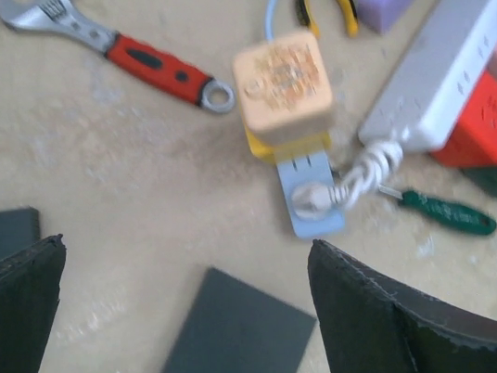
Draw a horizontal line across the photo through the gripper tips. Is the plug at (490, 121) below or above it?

above

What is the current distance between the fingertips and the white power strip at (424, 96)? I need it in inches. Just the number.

11.2

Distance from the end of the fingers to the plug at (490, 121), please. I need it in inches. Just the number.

12.7

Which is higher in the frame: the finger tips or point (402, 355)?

the finger tips

